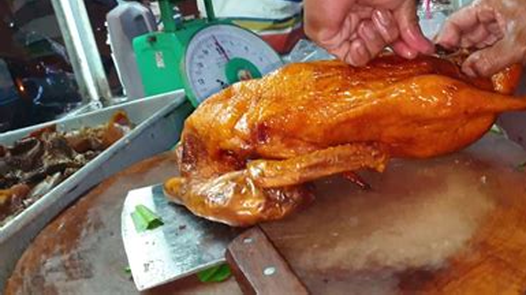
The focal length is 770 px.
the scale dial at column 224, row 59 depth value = 42.8 inches
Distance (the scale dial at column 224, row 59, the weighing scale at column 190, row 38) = 2.2 inches
